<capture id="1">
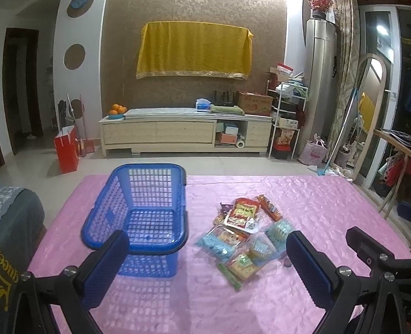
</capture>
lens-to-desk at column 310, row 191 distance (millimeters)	610
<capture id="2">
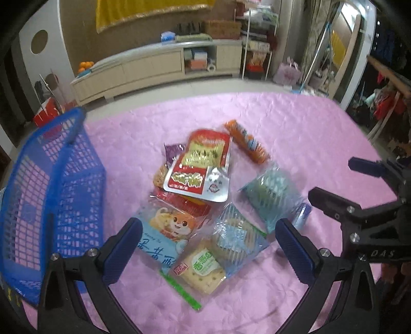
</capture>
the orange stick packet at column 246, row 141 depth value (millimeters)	258
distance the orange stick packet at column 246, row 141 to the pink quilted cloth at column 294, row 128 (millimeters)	163
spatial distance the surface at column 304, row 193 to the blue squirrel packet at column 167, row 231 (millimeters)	220
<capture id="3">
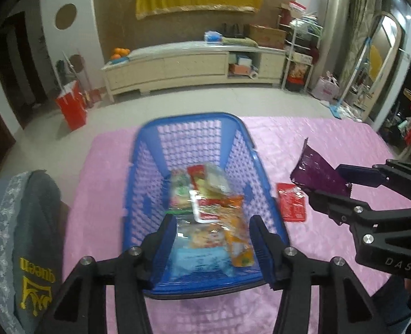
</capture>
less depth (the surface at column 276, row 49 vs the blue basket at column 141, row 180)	blue basket at column 141, row 180
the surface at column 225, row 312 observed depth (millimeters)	196
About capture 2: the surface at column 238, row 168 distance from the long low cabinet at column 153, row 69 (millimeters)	1381
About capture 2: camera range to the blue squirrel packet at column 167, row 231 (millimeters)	164
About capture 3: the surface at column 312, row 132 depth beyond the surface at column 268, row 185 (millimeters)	260
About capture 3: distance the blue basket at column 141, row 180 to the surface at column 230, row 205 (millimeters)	142
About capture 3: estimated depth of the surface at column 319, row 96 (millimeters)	1455
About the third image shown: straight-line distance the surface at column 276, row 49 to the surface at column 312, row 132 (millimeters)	1321
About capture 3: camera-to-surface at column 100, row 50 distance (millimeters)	1238
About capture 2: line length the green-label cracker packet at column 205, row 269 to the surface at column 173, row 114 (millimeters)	313
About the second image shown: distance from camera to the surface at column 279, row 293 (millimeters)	144
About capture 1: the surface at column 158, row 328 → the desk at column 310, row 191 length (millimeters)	640
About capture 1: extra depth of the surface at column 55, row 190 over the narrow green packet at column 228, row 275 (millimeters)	838
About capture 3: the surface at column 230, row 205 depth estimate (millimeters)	267
